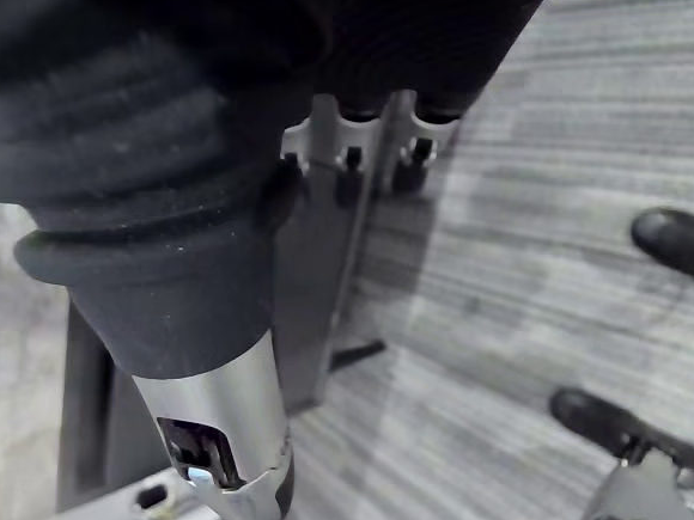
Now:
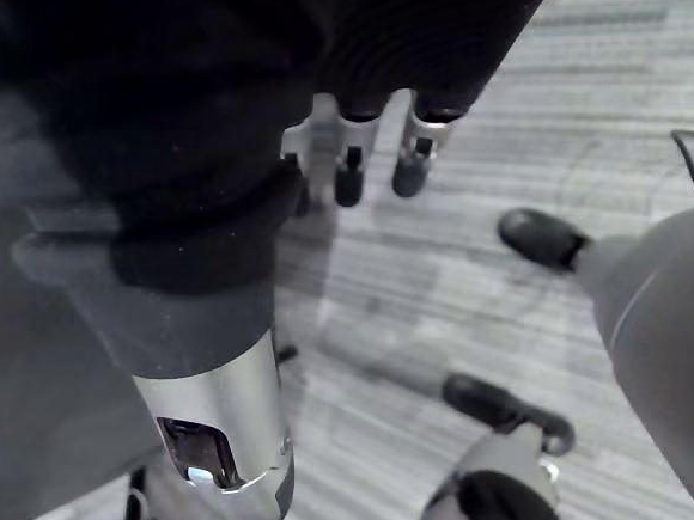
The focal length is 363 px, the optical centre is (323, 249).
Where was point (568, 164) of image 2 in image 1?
out of view
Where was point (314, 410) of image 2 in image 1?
[399, 407]
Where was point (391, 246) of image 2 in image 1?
[496, 244]
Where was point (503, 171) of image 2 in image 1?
[640, 163]
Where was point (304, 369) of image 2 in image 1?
[391, 365]
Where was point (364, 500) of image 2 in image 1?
[450, 504]
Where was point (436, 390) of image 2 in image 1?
[541, 402]
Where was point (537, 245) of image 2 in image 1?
[679, 250]
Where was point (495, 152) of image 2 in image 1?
[632, 141]
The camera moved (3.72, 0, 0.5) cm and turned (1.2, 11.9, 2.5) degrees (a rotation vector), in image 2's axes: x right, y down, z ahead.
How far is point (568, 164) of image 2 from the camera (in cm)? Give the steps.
Match in image 1: out of view, so can't triangulate
Depth by eye ≈ 56.1 cm
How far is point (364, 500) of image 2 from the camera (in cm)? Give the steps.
Match in image 1: (450, 504)
Lens distortion: small
With the camera's turn undone = (450, 504) rotated by (-1.2, -11.9, -2.5) degrees = (382, 498)
Parallax in x = 382 − 364 = 18 px
Pixels from centre = 382 − 323 = 59 px
Depth = (focal length × move right − pixels from centre × move ahead) / parallax = (363 × 3.72 − 59 × 0.5) / 18 = (1350.36 − 29.5) / 18 = 1320.86 / 18 = 73.4 cm
